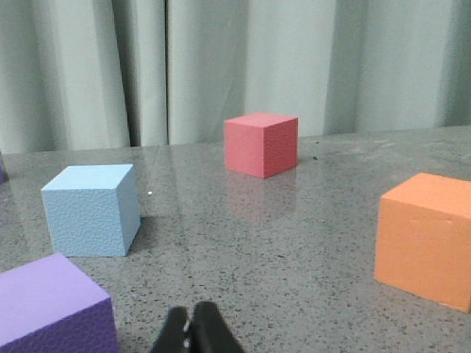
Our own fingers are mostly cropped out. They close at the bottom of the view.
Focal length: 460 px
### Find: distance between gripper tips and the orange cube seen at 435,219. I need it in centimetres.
Around 21.6 cm to the orange cube seen at 435,219.

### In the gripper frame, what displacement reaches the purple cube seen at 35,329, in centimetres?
In the end effector's own frame, reaching the purple cube seen at 35,329 takes a move of 6.8 cm left, 4.4 cm down and 6.8 cm forward.

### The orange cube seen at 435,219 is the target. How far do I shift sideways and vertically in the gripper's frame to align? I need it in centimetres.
Aligning the claw with the orange cube seen at 435,219 in gripper coordinates takes 14.1 cm right and 3.0 cm down.

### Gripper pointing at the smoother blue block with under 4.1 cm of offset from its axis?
No

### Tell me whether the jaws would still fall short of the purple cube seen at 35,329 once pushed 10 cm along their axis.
No

